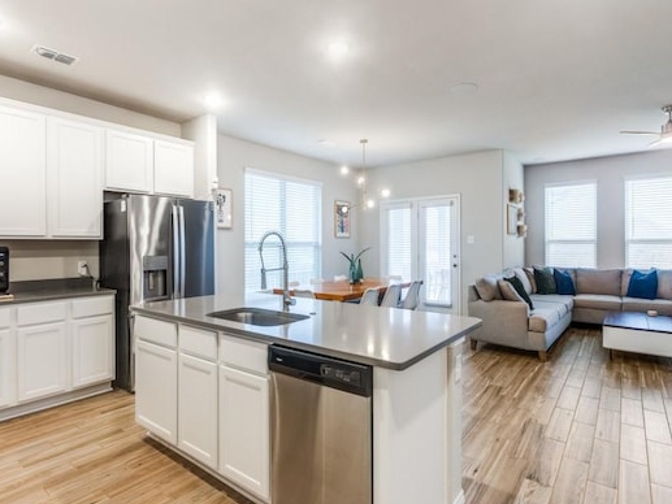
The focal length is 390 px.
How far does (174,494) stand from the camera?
2.18m

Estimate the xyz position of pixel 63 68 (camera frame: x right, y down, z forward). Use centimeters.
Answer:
(-218, -148, 321)

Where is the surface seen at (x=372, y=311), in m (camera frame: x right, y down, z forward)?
(0.23, 0.37, 2.45)

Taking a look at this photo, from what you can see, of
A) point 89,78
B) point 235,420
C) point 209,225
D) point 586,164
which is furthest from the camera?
point 586,164

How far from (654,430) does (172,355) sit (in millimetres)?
3313

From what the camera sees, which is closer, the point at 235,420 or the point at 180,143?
the point at 235,420

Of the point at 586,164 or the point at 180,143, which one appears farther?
the point at 586,164

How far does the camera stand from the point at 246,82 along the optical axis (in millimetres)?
3438

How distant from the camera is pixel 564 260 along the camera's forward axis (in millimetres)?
6655

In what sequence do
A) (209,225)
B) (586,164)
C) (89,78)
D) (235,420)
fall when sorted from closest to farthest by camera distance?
(235,420) < (89,78) < (209,225) < (586,164)

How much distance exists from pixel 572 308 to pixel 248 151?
530 centimetres

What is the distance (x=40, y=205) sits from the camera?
11.1ft

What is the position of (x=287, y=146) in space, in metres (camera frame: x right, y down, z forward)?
(-0.69, -1.55, 5.67)

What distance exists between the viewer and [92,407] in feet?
11.1

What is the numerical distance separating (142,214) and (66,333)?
114cm

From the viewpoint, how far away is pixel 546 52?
277 cm

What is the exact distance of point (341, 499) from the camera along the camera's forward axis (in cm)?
159

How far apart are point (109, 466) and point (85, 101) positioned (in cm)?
319

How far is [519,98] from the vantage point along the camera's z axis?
3.69 m

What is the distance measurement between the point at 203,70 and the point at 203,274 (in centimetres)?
196

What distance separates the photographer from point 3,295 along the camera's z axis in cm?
315

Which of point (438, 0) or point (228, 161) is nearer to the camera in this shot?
point (438, 0)

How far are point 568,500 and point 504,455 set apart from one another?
0.47 metres
